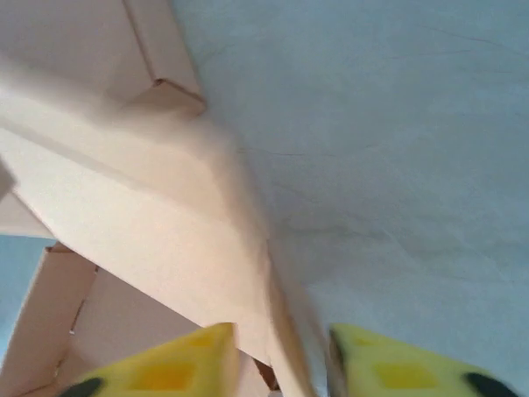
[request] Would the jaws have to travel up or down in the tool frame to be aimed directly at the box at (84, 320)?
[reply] down
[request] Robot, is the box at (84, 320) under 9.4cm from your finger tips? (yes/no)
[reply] no
